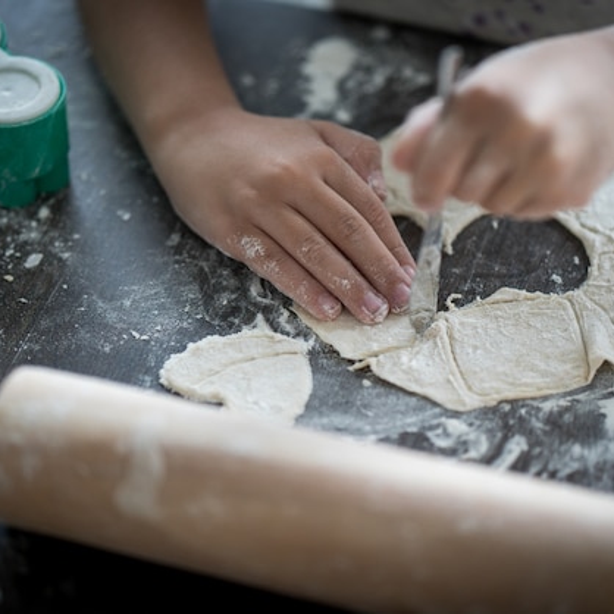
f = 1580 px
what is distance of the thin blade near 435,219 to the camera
Maybe 80.7cm.

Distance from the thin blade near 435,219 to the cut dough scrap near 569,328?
I get 8.9cm.

